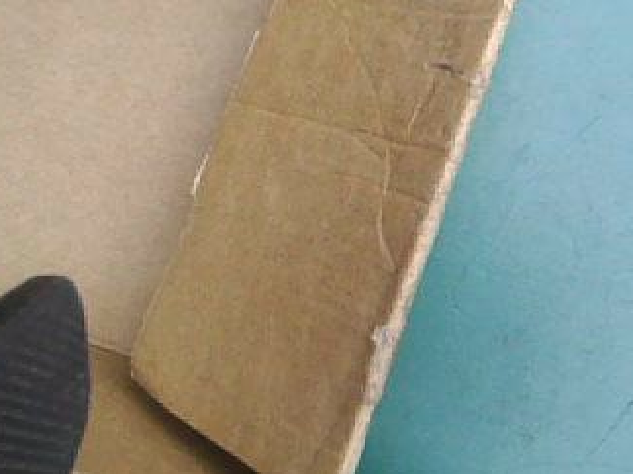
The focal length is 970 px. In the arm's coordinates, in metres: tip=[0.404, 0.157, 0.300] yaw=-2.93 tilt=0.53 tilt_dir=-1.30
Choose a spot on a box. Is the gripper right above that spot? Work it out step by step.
Box: pixel (153, 44)
Going straight down, the gripper lands at: (433, 295)
Error right in the picture ≈ -0.095 m
Error up in the picture ≈ 0.082 m
Picture right, in the arm's axes = (cos(yaw), sin(yaw)) = (cos(-2.93), sin(-2.93)) = (-0.978, -0.210)
Picture up, in the arm's axes = (-sin(yaw), cos(yaw)) = (0.210, -0.978)
Move = error right × picture right + error up × picture up = -0.095 × (-0.978, -0.210) + 0.082 × (0.210, -0.978) = (0.110, -0.060) m
New position = tip + move = (0.404, 0.157) + (0.110, -0.060) = (0.514, 0.097) m
Length of the move = √(0.110² + (-0.060)²) = 0.125 m
Lined up (within 0.02 m)? 0.125 ≥ 0.02, so no
